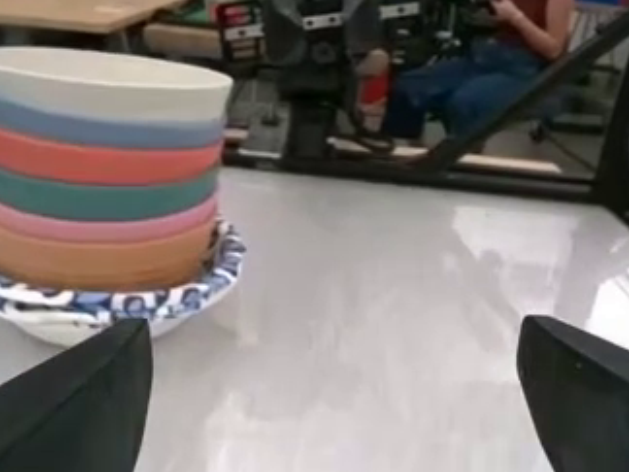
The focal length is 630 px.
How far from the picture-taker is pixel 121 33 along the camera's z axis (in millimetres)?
2071

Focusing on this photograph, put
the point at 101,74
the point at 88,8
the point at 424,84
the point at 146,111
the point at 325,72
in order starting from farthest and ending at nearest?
the point at 424,84
the point at 88,8
the point at 325,72
the point at 101,74
the point at 146,111

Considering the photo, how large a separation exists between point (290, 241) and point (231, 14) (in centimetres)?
21.8

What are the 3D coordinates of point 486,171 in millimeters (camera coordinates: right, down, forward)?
(217, -82, 815)

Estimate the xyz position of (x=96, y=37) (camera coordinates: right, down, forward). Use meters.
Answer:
(-0.679, -0.615, 1.907)

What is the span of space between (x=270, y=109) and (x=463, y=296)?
1.326ft

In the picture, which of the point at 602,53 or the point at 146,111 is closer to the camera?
the point at 146,111

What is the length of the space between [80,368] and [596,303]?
0.538 m

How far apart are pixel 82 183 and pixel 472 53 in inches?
94.79

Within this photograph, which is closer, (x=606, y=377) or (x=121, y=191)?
(x=606, y=377)

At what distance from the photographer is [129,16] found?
6.803 ft

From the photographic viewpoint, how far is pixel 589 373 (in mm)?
88

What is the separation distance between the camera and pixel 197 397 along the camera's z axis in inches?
14.43

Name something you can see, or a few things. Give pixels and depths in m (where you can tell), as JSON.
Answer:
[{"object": "table", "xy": [408, 292], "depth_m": 0.526}, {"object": "cream bowl", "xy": [98, 82]}]

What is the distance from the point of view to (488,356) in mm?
448

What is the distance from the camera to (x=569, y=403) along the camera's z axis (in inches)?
3.65

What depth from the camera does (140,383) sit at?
96mm

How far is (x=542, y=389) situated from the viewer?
3.95 inches
